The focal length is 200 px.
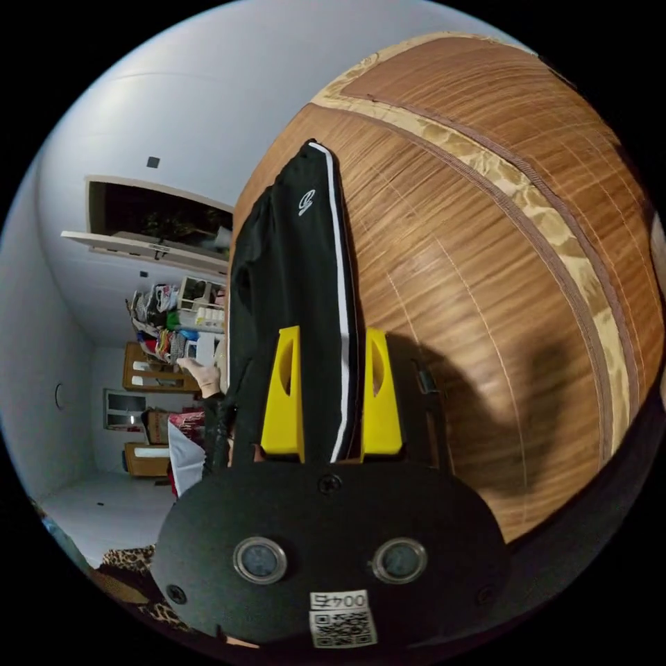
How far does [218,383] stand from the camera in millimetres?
827

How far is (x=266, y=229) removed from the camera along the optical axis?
1.348 ft

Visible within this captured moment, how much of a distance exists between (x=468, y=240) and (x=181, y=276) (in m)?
3.03

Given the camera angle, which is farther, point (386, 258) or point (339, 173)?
point (339, 173)

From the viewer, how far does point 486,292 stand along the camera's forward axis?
0.14 meters

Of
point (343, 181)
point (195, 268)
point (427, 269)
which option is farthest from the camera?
point (195, 268)

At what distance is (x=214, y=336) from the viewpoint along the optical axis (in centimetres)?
247.8

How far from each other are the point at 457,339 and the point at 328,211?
0.27 metres

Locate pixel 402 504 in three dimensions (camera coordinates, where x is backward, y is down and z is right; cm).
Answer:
(-3.9, 4.5, 1.8)

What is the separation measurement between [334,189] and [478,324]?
30.2cm

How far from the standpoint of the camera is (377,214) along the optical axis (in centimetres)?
22.8

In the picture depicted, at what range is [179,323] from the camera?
2.12m

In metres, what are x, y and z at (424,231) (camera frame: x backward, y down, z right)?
(-0.181, -0.117, 0.098)

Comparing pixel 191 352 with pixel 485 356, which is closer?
pixel 485 356

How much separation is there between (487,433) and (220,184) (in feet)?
6.98

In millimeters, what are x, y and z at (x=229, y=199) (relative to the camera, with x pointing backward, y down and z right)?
(-1393, -1309, -1005)

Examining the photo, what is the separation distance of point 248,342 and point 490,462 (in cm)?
51.6

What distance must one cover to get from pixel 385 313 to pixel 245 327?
412 mm

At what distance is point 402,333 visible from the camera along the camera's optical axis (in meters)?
0.20

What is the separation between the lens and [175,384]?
3.36 metres

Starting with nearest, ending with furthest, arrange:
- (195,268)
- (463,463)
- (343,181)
(463,463) → (343,181) → (195,268)

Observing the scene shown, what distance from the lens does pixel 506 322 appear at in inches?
4.84

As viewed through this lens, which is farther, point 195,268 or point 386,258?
point 195,268
